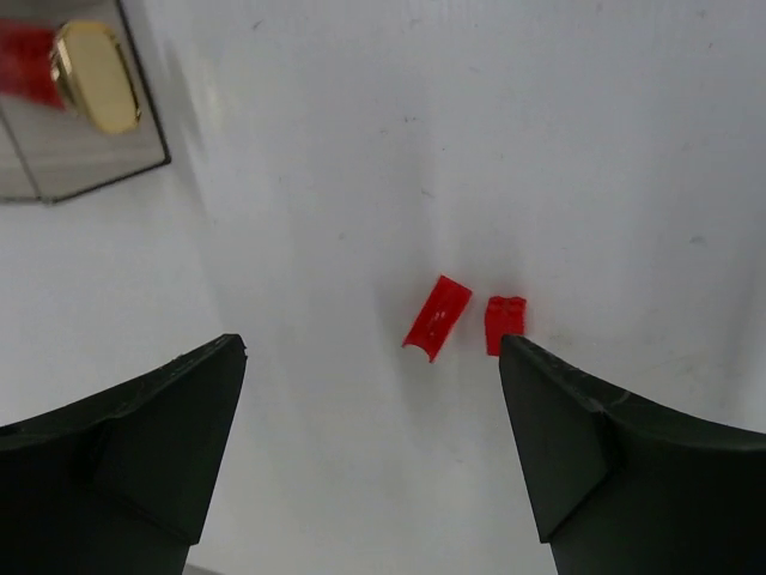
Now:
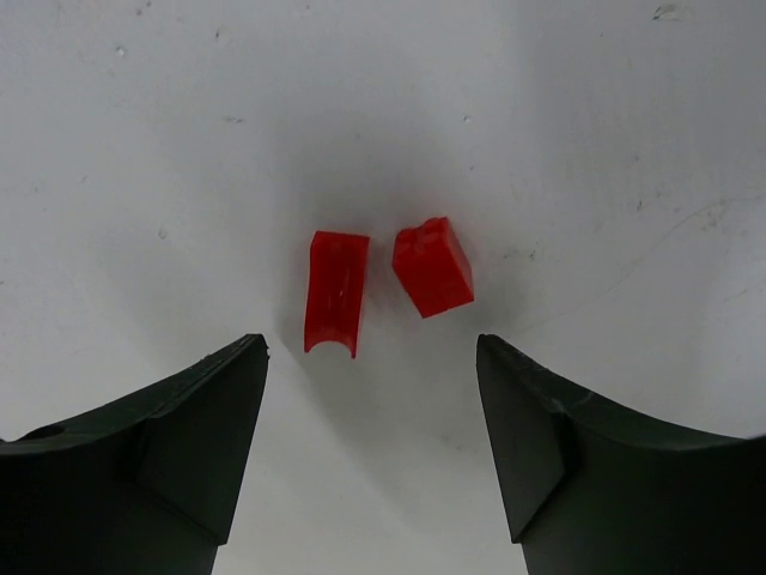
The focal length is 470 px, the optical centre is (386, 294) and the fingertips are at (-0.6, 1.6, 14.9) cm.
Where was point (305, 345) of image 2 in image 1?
[403, 342]
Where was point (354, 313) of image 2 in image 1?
[443, 334]
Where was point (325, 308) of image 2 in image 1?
[426, 324]
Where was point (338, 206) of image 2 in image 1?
[462, 266]
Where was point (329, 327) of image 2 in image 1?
[423, 337]
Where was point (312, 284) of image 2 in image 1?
[425, 306]
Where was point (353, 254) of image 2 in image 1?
[459, 298]
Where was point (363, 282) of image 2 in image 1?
[457, 317]
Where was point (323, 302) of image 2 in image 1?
[427, 320]
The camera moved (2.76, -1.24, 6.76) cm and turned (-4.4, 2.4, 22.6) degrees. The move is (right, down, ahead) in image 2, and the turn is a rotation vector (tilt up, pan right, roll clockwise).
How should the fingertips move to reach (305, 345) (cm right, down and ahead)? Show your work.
Match in image 1: (403, 342)
Lens distortion: small
Without the rotation = (403, 342) rotated by (4.4, -2.4, -22.6) degrees = (394, 300)
Parallax in x = 394 − 305 = 89 px
Pixels from centre = 394 − 386 = 8 px
Depth = (focal length × move right − pixels from centre × move ahead) / parallax = (470 × 2.76 − 8 × 6.76) / 89 = (1297.2 − 54.08) / 89 = 1243.12 / 89 = 14.0 cm
Right of the camera = (x − centre x) × depth / focal length = (305 − 386) × 14.0 / 470 = -2.4 cm
Down from the camera = (y − centre y) × depth / focal length = (345 − 294) × 14.0 / 470 = 1.5 cm
Offset = (right, down, depth) − fingertips = (-2.4, 1.5, 14.0) − (-0.6, 1.6, 14.9) = (-1.8, -0.1, -0.9) cm
Between the fingers? yes
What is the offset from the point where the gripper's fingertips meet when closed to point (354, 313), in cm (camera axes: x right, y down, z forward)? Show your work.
Match in image 1: (443, 334)
Lens distortion: small
Without the rotation = (443, 334) rotated by (4.4, -2.4, -22.6) degrees = (427, 278)
Parallax in x = 427 − 354 = 73 px
Pixels from centre = 427 − 386 = 41 px
Depth = (focal length × move right − pixels from centre × move ahead) / parallax = (470 × 2.76 − 41 × 6.76) / 73 = (1297.2 − 277.16) / 73 = 1020.04 / 73 = 14.0 cm
Right of the camera = (x − centre x) × depth / focal length = (354 − 386) × 14.0 / 470 = -1.0 cm
Down from the camera = (y − centre y) × depth / focal length = (313 − 294) × 14.0 / 470 = 0.6 cm
Offset = (right, down, depth) − fingertips = (-1.0, 0.6, 14.0) − (-0.6, 1.6, 14.9) = (-0.4, -1.0, -0.9) cm
Between the fingers? maybe
